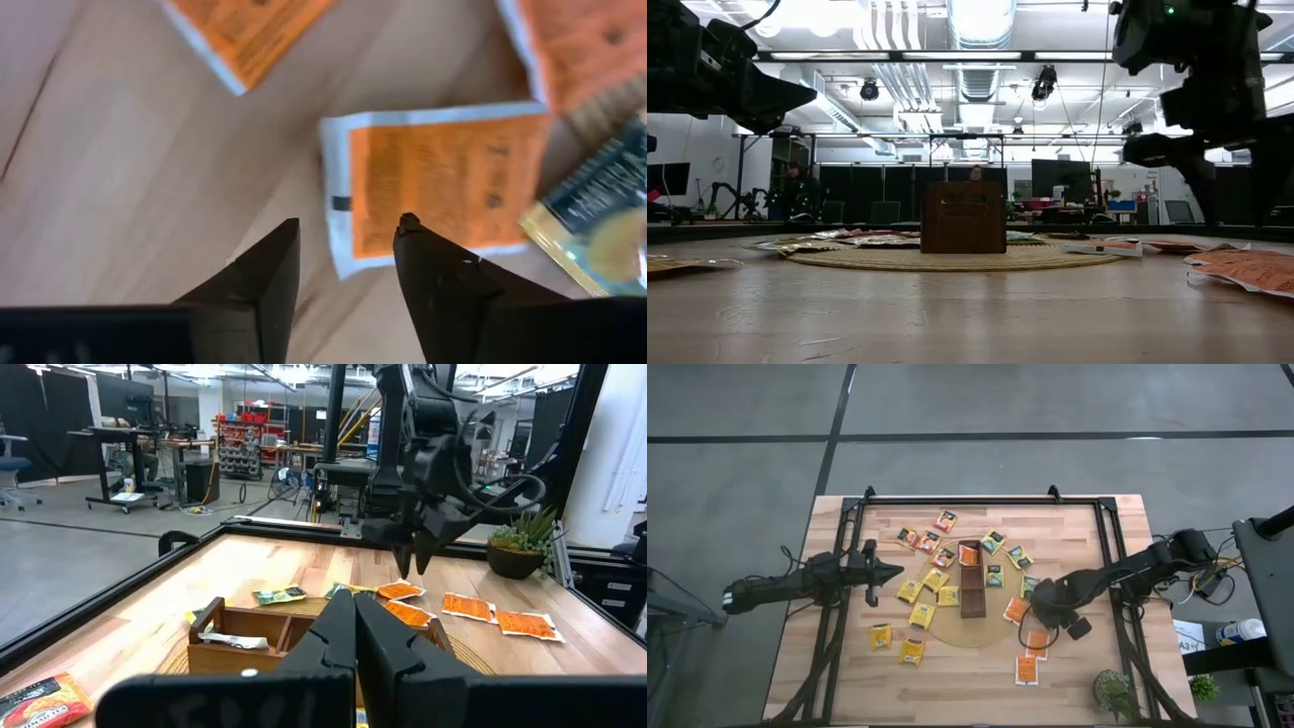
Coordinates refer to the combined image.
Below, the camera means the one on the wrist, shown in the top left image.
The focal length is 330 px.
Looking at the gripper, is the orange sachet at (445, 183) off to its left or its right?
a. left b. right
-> b
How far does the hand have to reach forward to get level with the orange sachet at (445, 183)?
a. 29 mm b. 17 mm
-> b
